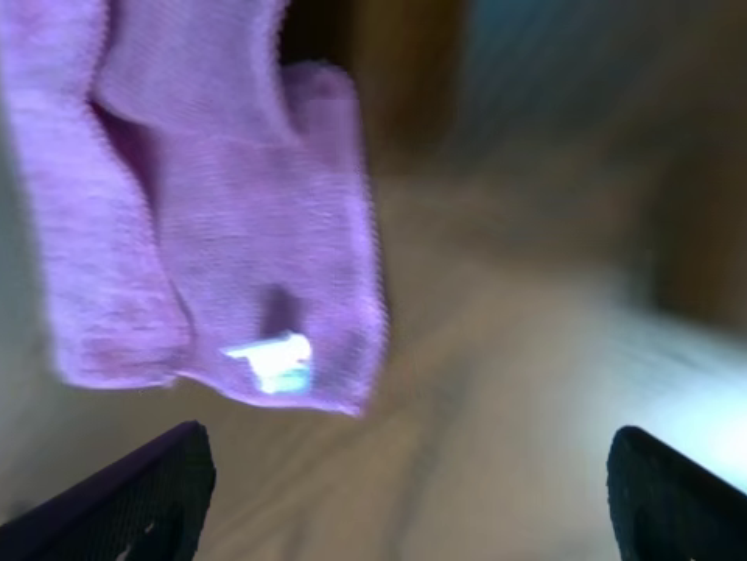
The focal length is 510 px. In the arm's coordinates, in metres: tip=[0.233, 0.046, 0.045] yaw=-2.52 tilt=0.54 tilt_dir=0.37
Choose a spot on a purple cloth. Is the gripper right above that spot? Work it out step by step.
Purple cloth: at (123, 83)
Going straight down, the gripper lands at: (506, 351)
Offset right in the image ≈ -0.114 m
Offset up in the image ≈ 0.073 m
Image right, in the arm's axes = (cos(yaw), sin(yaw)) = (cos(-2.52), sin(-2.52)) = (-0.813, -0.582)
Image up, in the arm's axes = (-sin(yaw), cos(yaw)) = (0.582, -0.813)
Move = offset right × image right + offset up × image up = -0.114 × (-0.813, -0.582) + 0.073 × (0.582, -0.813) = (0.135, 0.007) m
New position = tip + move = (0.233, 0.046) + (0.135, 0.007) = (0.368, 0.053) m
Distance to move = √(0.135² + 0.007²) = 0.135 m
Lined up (within 0.02 m)? 0.135 ≥ 0.02, so no
